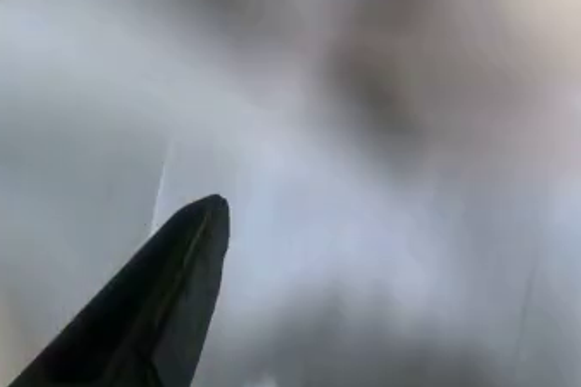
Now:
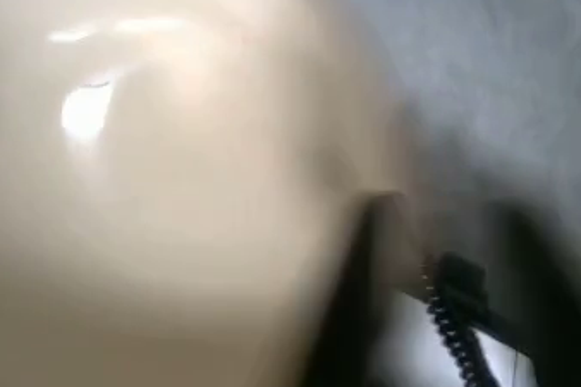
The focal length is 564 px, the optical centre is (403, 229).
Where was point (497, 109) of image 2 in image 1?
[412, 283]
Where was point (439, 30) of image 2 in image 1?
[346, 226]
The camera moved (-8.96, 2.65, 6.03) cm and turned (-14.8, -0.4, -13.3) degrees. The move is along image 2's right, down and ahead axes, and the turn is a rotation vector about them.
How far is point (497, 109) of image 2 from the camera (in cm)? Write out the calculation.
Match in image 1: (412, 283)
Lens distortion: small
Corrected for the turn = (412, 283) rotated by (14.8, 0.4, 13.3) degrees = (420, 139)
Disparity in x = 420 - 497 = -77 px
Pixels from centre = 420 - 403 = 17 px
Depth = (focal length × move right - pixels from centre × move ahead) / disparity = (564 × (-8.96) - 17 × 6.03) / (-77) = (-5053.44 - 102.51) / (-77) = -5155.95 / (-77) = 67.0 cm
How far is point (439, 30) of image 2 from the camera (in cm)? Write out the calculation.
Match in image 1: (346, 226)
Lens distortion: small
Corrected for the turn = (346, 226) rotated by (14.8, 0.4, 13.3) degrees = (367, 65)
Disparity in x = 367 - 439 = -72 px
Pixels from centre = 367 - 403 = -36 px
Depth = (focal length × move right - pixels from centre × move ahead) / disparity = (564 × (-8.96) - (-36) × 6.03) / (-72) = (-5053.44 - (-217.08)) / (-72) = -4836.36 / (-72) = 67.2 cm
